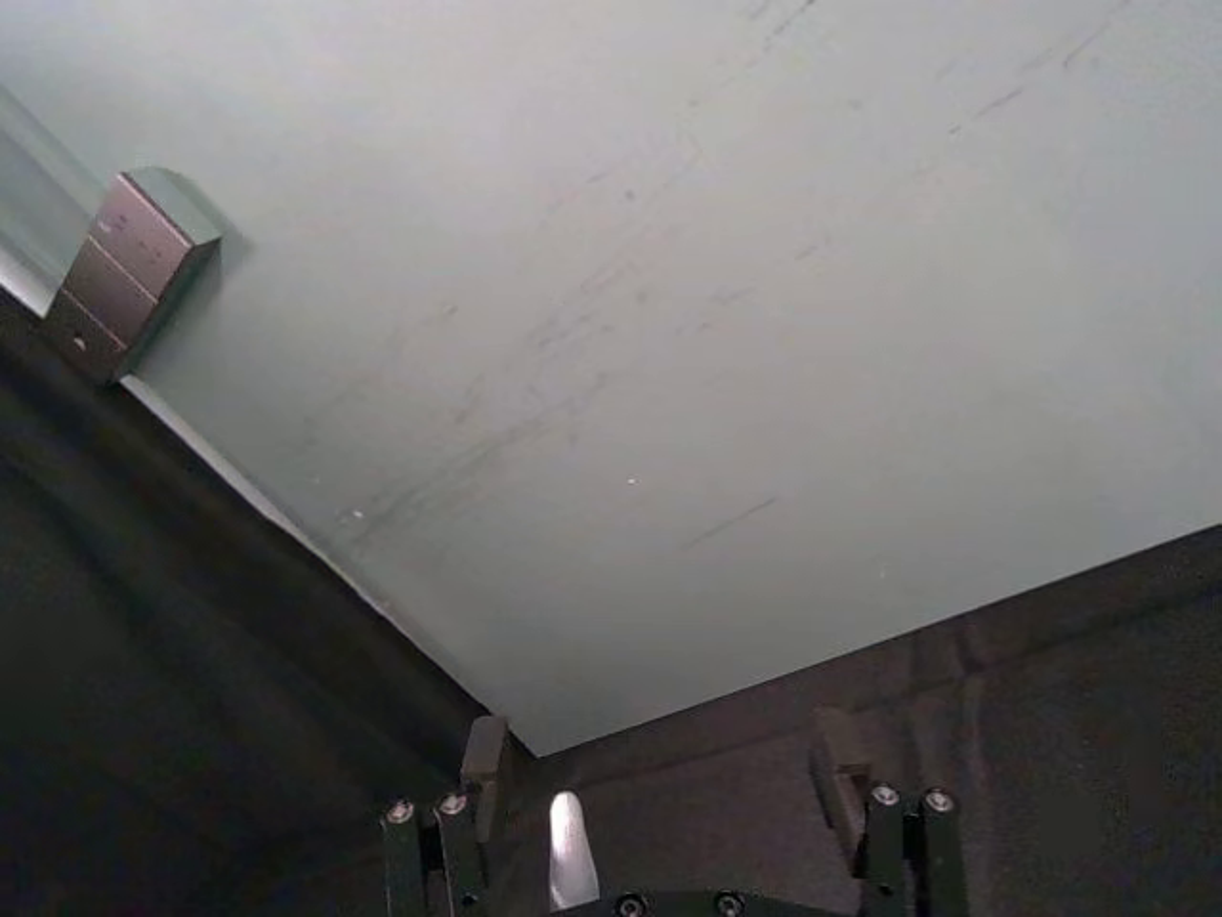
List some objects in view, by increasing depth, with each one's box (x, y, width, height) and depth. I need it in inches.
1. black cloth: [496, 527, 726, 390], 11.2 in
2. brown metal block: [90, 176, 103, 122], 27.7 in
3. brown metal block: [61, 239, 97, 107], 29.7 in
4. brown metal block: [40, 288, 88, 96], 31.5 in
5. black cloth: [0, 294, 485, 619], 33.4 in

